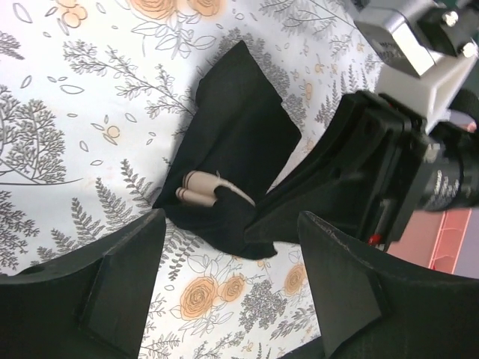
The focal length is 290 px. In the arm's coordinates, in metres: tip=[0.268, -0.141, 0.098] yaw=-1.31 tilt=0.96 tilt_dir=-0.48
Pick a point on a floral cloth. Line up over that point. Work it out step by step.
Floral cloth: at (100, 75)
Going straight down, the gripper lands at: (153, 188)
Gap right in the image ≈ -0.030 m
Gap up in the image ≈ 0.073 m
Image right, in the arm's axes = (cos(yaw), sin(yaw)) = (cos(-1.31), sin(-1.31)) = (0.258, -0.966)
Image up, in the arm's axes = (-sin(yaw), cos(yaw)) = (0.966, 0.258)
Move = gap right × image right + gap up × image up = -0.030 × (0.258, -0.966) + 0.073 × (0.966, 0.258) = (0.063, 0.048) m
Goal = tip + move = (0.268, -0.141) + (0.063, 0.048) = (0.331, -0.093) m
Distance to move = √(0.063² + 0.048²) = 0.079 m
Lined up before moving (within 0.02 m)? 0.079 ≥ 0.02, so no
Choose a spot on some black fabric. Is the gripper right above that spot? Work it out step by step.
Black fabric: at (242, 137)
Going straight down, the gripper lands at: (153, 188)
Gap right in the image ≈ 0.072 m
Gap up in the image ≈ 0.033 m
Image right, in the arm's axes = (cos(yaw), sin(yaw)) = (cos(-1.31), sin(-1.31)) = (0.258, -0.966)
Image up, in the arm's axes = (-sin(yaw), cos(yaw)) = (0.966, 0.258)
Move = gap right × image right + gap up × image up = 0.072 × (0.258, -0.966) + 0.033 × (0.966, 0.258) = (0.050, -0.061) m
Goal = tip + move = (0.268, -0.141) + (0.050, -0.061) = (0.318, -0.202) m
Distance to move = √(0.050² + (-0.061)²) = 0.079 m
Lined up (within 0.02 m)? 0.079 ≥ 0.02, so no
